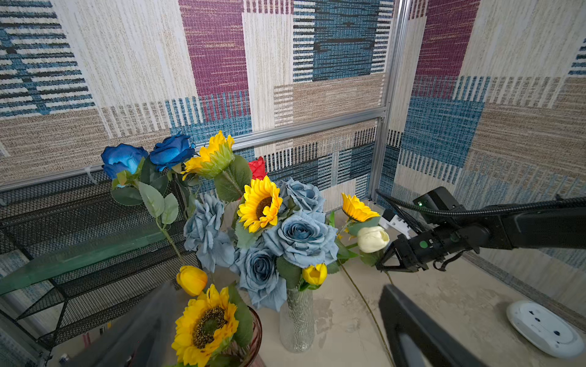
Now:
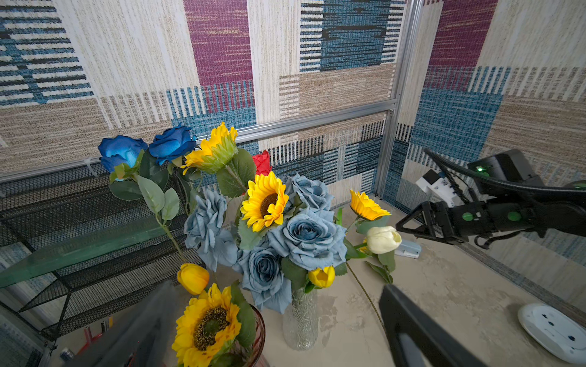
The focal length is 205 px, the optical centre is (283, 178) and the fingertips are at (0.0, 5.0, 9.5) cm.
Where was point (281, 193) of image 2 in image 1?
[276, 196]
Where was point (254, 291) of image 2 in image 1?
[250, 291]
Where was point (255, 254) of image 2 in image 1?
[251, 254]
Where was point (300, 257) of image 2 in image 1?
[294, 256]
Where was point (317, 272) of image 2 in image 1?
[310, 269]
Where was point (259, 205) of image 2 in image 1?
[255, 208]
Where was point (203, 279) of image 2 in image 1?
[202, 281]
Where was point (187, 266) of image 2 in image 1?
[187, 268]
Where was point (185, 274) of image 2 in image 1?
[184, 276]
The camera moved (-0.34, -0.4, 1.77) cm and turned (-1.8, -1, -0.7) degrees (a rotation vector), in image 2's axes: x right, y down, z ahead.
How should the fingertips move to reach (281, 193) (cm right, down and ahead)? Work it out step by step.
Match in image 1: (276, 196)
Lens distortion: small
Without the rotation = (276, 196) rotated by (1.8, 1, 0.7) degrees = (279, 189)
Parallax in y = 189 - 193 = -4 px, too small to triangulate
Depth by eye: about 25.3 cm
Right of the camera = (x - centre x) * depth / focal length = (281 - 283) * 25.3 / 205 = -0.2 cm
Down from the camera = (y - centre y) * depth / focal length = (193 - 178) * 25.3 / 205 = 1.9 cm
Offset = (right, down, depth) - fingertips = (-0.2, 1.9, 25.3) - (0.0, 5.0, 9.5) = (-0.2, -3.1, 15.8) cm
Would the fingertips close on that exact spot? no
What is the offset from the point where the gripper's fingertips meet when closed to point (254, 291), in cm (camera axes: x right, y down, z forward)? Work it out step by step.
Match in image 1: (250, 291)
Lens distortion: small
Without the rotation = (250, 291) rotated by (1.8, 1, 0.7) degrees = (253, 282)
Parallax in y = 282 - 291 = -9 px, too small to triangulate
Depth by eye: about 26.6 cm
Right of the camera: about -3.8 cm
Down from the camera: about 13.8 cm
Offset = (right, down, depth) - fingertips = (-3.8, 13.8, 26.6) - (0.0, 5.0, 9.5) = (-3.8, 8.8, 17.1) cm
Would the fingertips close on that exact spot? no
